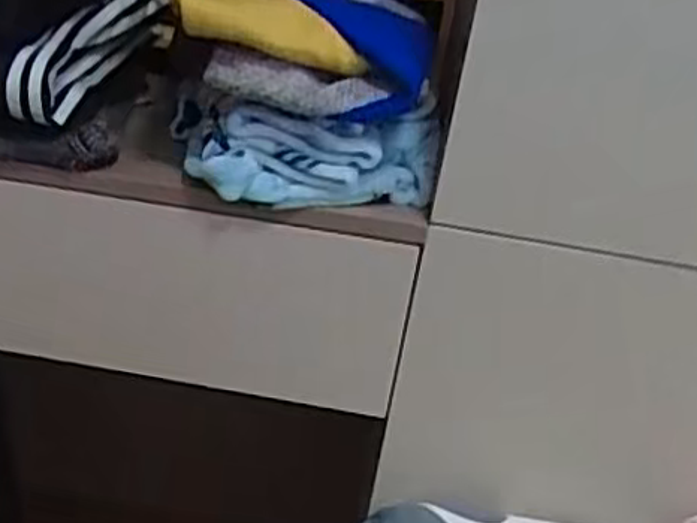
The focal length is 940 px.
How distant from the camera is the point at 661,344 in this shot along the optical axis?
0.883 meters

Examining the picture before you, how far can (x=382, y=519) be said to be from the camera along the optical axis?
0.869 m

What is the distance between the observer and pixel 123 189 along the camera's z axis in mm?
809

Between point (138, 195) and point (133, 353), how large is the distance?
15.6cm

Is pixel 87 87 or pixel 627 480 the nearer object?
pixel 87 87

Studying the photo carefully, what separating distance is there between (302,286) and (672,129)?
0.325 meters

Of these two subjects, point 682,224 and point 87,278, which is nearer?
point 682,224

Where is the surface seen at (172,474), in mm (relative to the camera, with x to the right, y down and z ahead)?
(-228, 276, 1180)

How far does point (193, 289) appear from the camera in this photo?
2.752ft

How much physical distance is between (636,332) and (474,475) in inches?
10.53

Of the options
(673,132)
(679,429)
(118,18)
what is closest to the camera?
(673,132)

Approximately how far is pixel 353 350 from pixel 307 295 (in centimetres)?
6.8

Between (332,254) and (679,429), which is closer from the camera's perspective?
(332,254)

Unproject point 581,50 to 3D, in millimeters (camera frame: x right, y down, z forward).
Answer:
(146, -133, 622)

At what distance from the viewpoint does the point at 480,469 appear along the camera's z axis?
40.64 inches

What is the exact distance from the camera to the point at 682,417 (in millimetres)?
941

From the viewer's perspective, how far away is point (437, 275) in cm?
83.6

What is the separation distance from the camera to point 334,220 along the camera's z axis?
802 millimetres

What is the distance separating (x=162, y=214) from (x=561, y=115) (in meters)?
0.346

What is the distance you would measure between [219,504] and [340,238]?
54.2 cm

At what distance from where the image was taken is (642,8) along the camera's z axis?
58.2cm

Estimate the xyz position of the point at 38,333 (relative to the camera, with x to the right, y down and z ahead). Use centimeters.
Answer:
(-29.5, 6.9, 86.7)

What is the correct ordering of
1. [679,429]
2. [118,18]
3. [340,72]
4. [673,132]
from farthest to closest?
[679,429], [118,18], [340,72], [673,132]
